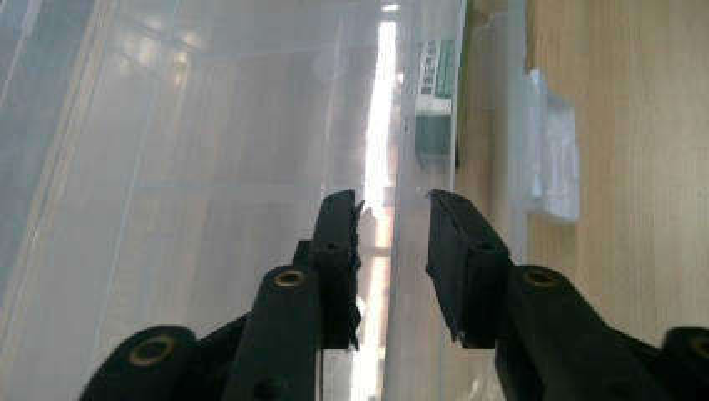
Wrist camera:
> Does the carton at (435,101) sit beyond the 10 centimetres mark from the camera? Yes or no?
yes
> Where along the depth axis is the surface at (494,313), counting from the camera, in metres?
0.08 metres
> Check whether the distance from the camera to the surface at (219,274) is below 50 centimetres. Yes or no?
yes
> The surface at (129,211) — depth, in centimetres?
33 centimetres
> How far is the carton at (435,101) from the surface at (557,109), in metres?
0.07 metres
